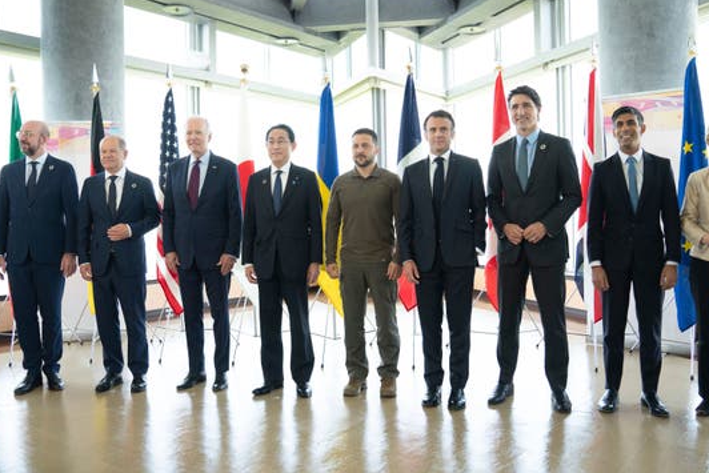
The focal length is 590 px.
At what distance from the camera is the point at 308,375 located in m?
3.52

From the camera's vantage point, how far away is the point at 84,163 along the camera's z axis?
5394 millimetres

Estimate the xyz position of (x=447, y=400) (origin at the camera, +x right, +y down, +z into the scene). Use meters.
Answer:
(0.54, 0.95, 3.39)

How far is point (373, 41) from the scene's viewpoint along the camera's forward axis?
7425 mm

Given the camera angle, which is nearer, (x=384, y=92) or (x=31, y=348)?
(x=31, y=348)

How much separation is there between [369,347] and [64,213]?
2.67 metres

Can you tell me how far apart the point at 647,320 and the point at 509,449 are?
3.53 feet

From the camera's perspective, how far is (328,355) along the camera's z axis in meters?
4.73

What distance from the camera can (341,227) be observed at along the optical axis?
360 cm

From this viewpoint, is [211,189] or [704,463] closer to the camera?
[704,463]

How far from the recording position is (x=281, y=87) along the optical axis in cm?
830

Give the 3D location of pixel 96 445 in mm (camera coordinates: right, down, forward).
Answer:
(-1214, 985, 2734)

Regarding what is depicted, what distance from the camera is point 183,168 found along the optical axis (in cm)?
370

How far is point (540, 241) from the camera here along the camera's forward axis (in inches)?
121

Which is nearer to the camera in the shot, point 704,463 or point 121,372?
point 704,463

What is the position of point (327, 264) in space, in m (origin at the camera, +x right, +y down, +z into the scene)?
(-0.16, 0.17, 3.51)

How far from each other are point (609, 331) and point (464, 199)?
104 centimetres

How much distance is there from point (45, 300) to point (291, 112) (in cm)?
551

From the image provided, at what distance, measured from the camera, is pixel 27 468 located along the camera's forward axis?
2.47 meters

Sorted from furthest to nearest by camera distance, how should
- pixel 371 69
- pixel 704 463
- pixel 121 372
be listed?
1. pixel 371 69
2. pixel 121 372
3. pixel 704 463

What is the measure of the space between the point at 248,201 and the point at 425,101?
531 centimetres

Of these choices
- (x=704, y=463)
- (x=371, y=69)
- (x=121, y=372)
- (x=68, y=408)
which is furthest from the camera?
(x=371, y=69)

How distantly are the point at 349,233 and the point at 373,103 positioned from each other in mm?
5107
